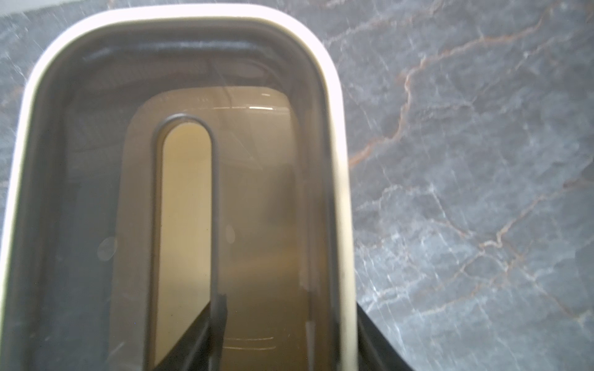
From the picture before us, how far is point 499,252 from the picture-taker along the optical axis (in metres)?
0.141

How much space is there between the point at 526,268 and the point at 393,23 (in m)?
0.183

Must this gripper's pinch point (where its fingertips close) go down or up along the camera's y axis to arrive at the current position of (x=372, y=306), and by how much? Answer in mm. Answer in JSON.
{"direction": "down", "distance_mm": 27}

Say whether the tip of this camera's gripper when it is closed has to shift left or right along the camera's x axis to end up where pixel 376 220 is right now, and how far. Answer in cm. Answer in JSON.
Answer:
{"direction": "right", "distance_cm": 6.3}

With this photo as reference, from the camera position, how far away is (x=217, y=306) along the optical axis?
0.085 meters

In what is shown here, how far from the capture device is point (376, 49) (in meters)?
0.152

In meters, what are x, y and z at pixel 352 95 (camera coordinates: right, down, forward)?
(0.048, -0.062, 0.151)

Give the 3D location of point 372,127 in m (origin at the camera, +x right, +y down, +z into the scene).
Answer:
(0.062, -0.039, 0.150)

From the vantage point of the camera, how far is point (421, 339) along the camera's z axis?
142 mm

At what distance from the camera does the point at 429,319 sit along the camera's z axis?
14.2cm

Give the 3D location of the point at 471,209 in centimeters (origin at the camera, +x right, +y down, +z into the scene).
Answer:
(12.8, 1.5, 14.3)

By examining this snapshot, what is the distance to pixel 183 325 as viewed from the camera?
13.1cm

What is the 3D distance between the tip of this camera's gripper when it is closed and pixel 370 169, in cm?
10.1

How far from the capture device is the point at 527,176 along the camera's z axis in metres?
0.142

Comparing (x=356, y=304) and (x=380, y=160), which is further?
(x=380, y=160)

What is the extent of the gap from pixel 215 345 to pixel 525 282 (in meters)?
0.197

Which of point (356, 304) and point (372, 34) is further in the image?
point (372, 34)

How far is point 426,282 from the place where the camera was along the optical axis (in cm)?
14.3

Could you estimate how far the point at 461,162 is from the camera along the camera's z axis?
0.145 meters

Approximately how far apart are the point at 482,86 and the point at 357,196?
0.371 ft

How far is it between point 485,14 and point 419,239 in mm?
156

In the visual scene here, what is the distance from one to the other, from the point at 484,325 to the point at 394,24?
0.205 meters

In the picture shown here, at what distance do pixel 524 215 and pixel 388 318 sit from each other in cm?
11.3

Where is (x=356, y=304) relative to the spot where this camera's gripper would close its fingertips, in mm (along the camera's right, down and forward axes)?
(28, -6, -12)
